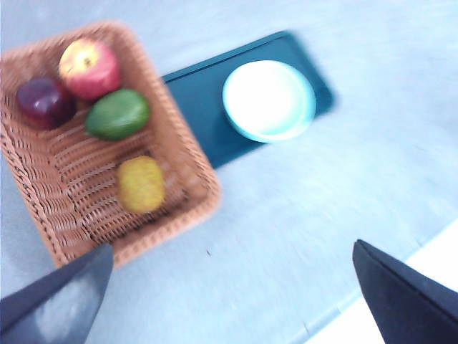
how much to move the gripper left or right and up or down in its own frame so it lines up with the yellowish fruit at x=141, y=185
0.111 metres to the left / 0.078 metres down.
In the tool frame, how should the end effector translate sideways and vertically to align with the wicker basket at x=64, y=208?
0.204 metres to the left / 0.107 metres down.
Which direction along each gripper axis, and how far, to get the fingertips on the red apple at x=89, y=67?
0.175 metres to the left / 0.051 metres up / 0.308 metres forward.
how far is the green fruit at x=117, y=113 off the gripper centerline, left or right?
0.145 metres to the left.
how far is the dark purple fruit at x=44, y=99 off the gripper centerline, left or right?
0.224 metres to the left.
